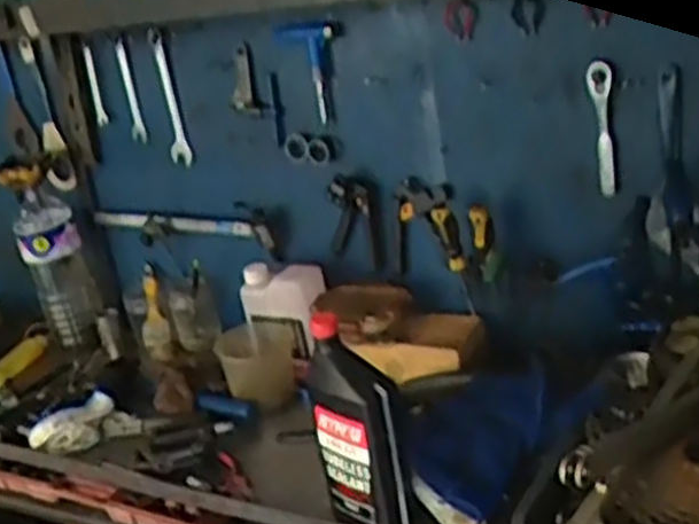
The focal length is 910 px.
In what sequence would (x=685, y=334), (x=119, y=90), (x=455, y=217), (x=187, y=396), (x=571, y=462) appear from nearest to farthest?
(x=571, y=462)
(x=685, y=334)
(x=455, y=217)
(x=187, y=396)
(x=119, y=90)

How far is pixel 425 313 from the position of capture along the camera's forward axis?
4.554 feet

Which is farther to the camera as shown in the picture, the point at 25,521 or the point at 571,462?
the point at 25,521

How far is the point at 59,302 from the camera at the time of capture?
64.32 inches

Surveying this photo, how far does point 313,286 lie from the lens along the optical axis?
1404mm

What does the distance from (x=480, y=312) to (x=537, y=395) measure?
0.287m

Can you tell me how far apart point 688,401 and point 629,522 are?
0.153 metres

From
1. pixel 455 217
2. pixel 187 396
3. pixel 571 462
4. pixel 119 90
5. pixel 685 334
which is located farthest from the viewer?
pixel 119 90

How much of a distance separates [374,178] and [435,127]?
0.411ft

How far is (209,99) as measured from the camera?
1410 millimetres

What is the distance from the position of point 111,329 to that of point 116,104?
0.388m

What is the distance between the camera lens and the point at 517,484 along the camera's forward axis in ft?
3.390

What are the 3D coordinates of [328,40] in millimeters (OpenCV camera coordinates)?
(-29, -315, 1296)

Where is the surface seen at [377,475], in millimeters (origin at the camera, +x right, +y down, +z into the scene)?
(30, 233, 991)

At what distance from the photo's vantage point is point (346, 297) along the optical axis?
138.0 centimetres

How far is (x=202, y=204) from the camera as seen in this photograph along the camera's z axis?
4.933 ft

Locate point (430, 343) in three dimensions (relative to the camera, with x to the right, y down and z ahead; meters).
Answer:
(0.121, 0.121, 1.342)

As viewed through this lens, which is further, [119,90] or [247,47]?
[119,90]

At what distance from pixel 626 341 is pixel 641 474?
1.210 ft

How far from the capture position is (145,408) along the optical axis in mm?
1380

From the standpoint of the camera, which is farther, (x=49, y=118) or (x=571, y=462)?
(x=49, y=118)

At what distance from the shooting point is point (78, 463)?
4.213ft

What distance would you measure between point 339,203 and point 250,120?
0.624ft
